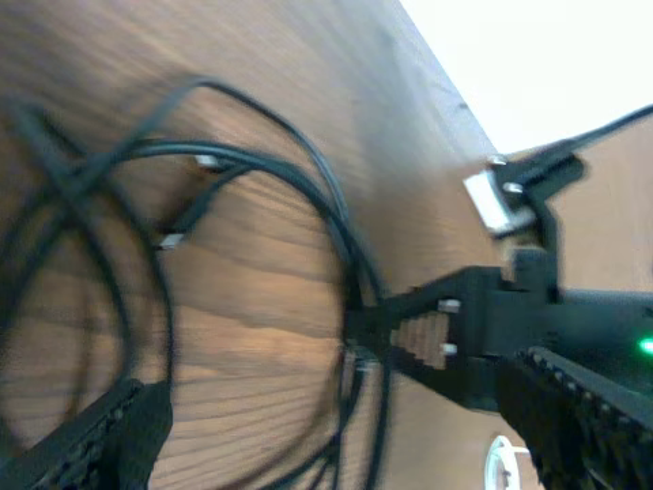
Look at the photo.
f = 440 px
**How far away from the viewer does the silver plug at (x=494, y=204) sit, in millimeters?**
It's roughly 237 mm from the lens.

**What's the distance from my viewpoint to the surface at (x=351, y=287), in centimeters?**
It's roughly 28.6 cm from the lens.

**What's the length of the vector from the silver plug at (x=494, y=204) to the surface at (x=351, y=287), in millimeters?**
100 mm or so.

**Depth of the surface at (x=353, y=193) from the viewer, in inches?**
It's about 12.5 in away.

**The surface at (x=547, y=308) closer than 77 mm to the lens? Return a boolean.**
False

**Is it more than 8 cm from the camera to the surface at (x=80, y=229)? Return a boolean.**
True

